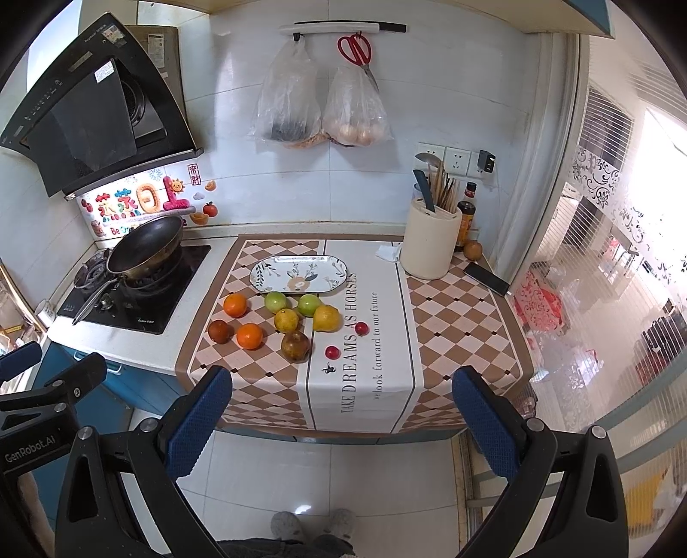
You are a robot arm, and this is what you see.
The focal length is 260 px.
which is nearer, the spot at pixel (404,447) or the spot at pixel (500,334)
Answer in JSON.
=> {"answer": "spot at pixel (500,334)"}
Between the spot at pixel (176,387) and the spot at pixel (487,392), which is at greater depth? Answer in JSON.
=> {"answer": "spot at pixel (176,387)"}
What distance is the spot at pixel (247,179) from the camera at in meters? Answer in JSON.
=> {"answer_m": 0.776}
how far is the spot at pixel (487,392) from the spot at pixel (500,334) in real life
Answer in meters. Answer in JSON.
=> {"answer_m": 0.636}
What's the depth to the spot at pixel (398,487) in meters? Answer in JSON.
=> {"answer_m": 0.931}
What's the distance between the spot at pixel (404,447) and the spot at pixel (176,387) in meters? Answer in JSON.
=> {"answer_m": 1.007}
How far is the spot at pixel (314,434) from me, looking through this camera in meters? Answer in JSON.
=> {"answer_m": 0.724}
